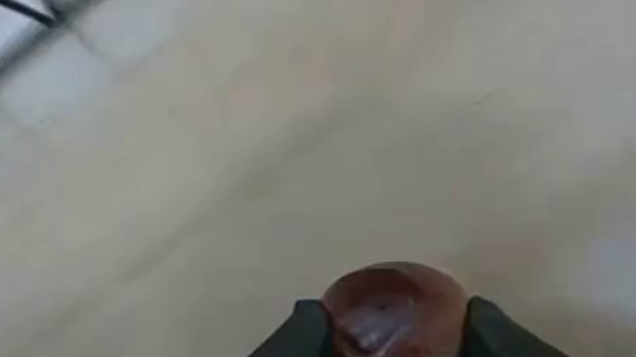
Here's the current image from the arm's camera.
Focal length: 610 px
please estimate depth for pixel (x=193, y=285)
(Unit: cm) Reply in plain English.
Answer: The depth is 13 centimetres.
Can you tell how far pixel (x=502, y=49) is from the camera (cm)? Reply in plain English.
Answer: 12 centimetres from the camera.
Distance of pixel (x=380, y=148) from the lens (cm)? Reply in plain English.
Answer: Roughly 12 centimetres from the viewpoint.
